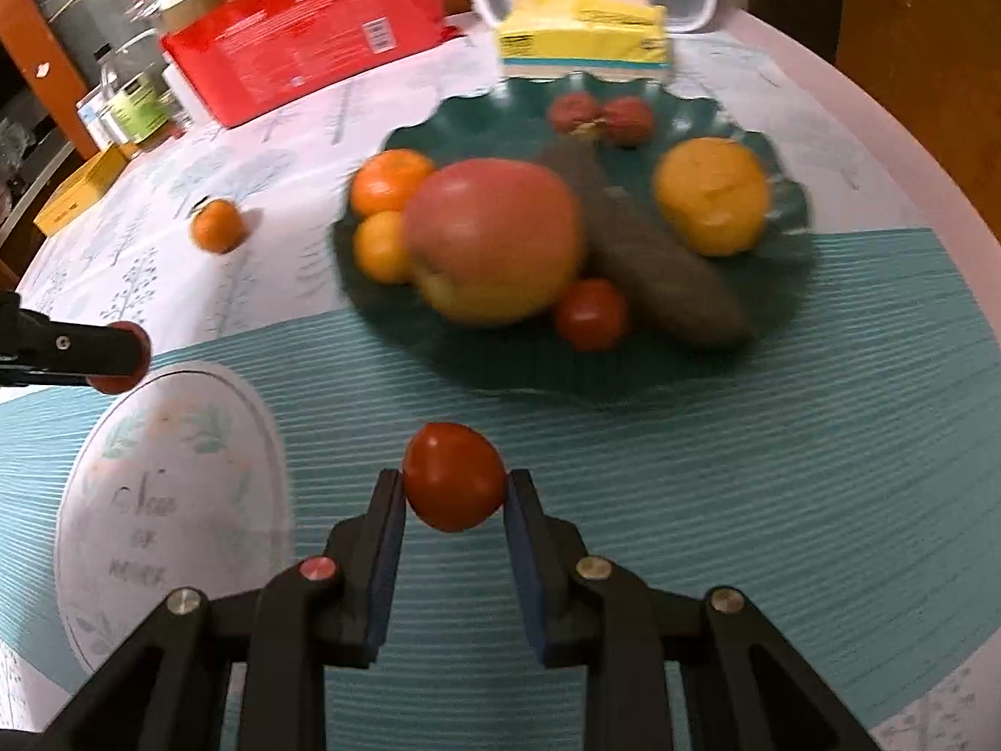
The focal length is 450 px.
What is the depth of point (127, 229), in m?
0.374
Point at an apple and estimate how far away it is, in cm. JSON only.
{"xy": [493, 237], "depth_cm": 14.1}
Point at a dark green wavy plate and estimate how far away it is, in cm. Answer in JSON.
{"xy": [451, 365], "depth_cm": 15.7}
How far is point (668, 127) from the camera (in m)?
0.222
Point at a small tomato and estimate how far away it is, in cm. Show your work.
Position in the image: (591, 313)
Edges: (565, 293), (621, 340)
Size in the image = sqrt((621 - 565)^2 + (340 - 293)^2) = 73 px
Physical size ≈ 2.6 cm
Depth = focal length * physical size / size in the image = 450 * 2.6 / 73 = 16.0 cm
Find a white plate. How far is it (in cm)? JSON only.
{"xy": [105, 521], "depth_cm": 19.2}
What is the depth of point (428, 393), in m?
0.185
